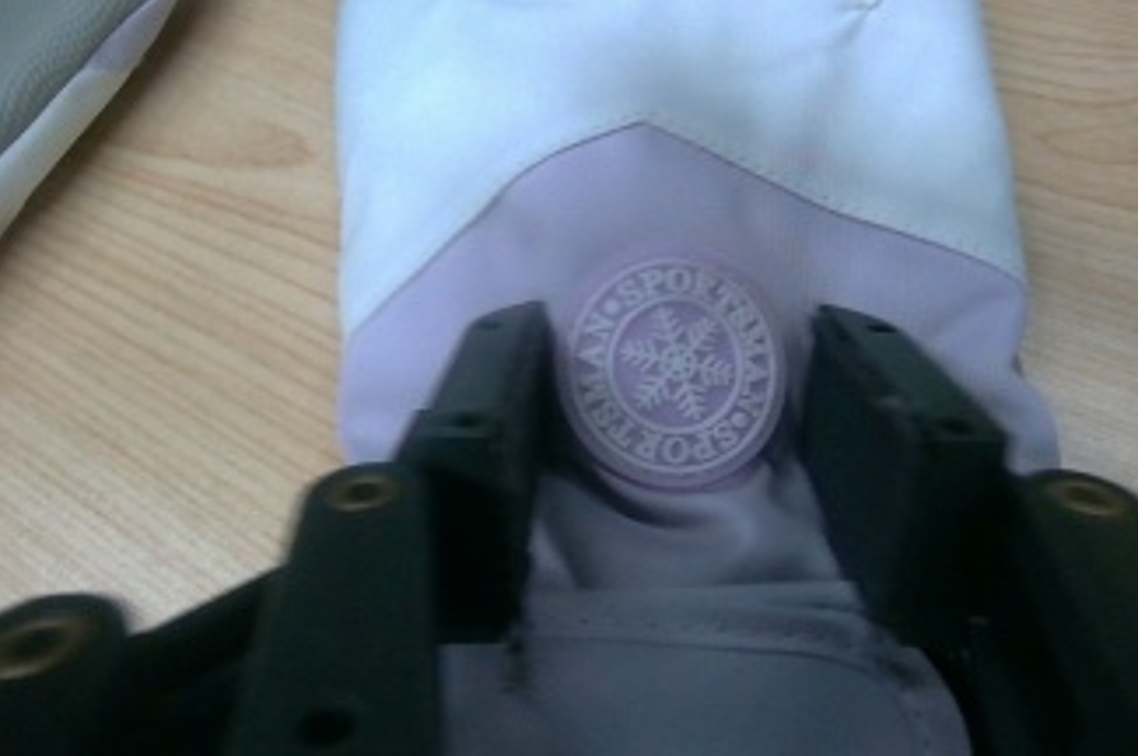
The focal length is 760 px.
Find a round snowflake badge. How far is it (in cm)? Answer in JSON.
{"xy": [670, 365], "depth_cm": 8.9}
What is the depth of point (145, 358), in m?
0.140
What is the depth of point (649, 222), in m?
0.093
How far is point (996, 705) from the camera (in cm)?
6.6
